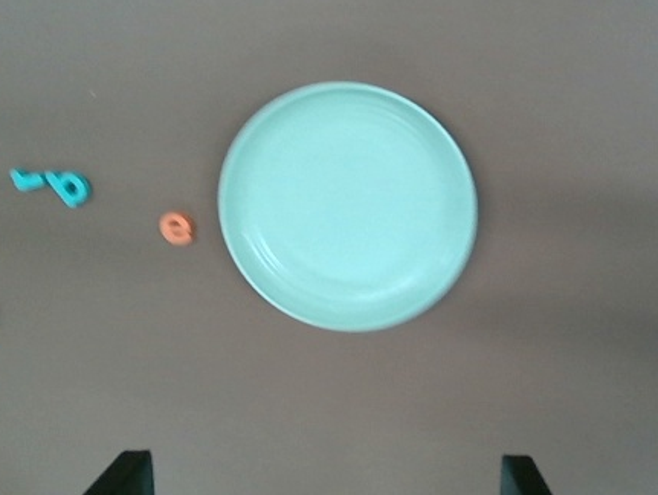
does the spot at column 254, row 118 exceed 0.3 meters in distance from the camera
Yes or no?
yes
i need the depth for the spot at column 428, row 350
It's 51.2 centimeters away.
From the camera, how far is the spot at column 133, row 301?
It's about 53.9 centimeters away.
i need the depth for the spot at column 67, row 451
Roughly 60.8 centimeters from the viewpoint.
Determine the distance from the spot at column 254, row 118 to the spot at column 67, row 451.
Roughly 40.1 centimeters in a straight line.
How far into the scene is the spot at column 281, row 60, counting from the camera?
I'd estimate 45.0 centimeters.
